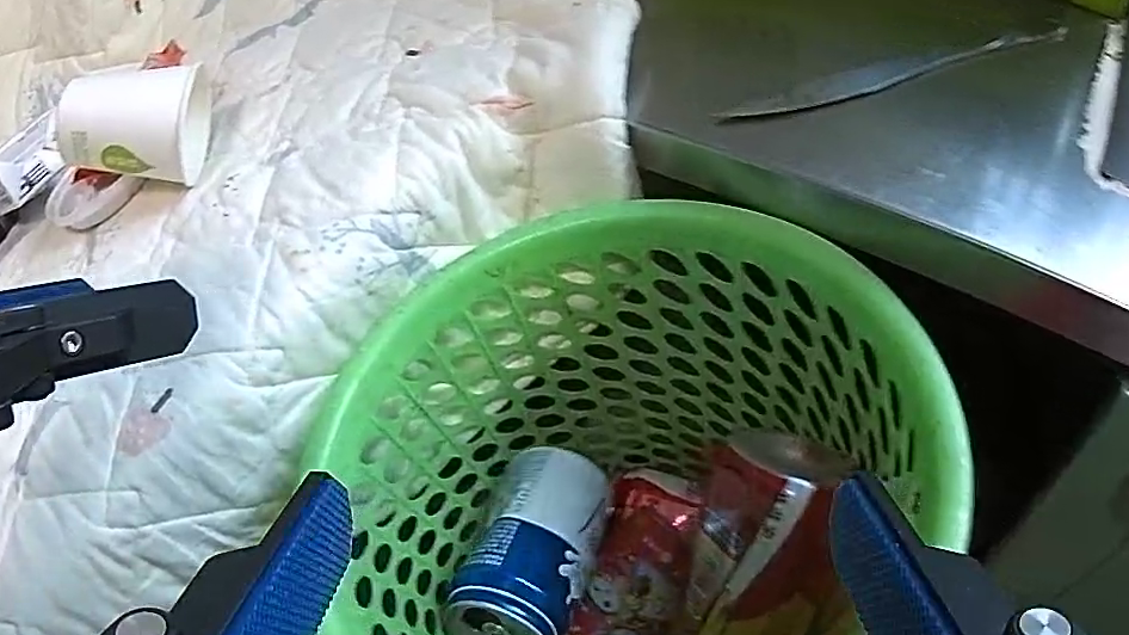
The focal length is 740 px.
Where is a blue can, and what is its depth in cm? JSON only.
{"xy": [517, 583], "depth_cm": 33.3}
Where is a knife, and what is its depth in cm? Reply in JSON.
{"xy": [875, 76], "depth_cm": 33.5}
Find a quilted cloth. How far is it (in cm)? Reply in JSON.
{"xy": [405, 109], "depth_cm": 37.8}
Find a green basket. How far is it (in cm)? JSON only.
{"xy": [630, 334], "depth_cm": 39.7}
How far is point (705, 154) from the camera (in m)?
0.331
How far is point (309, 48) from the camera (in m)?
0.455
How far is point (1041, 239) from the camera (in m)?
0.256
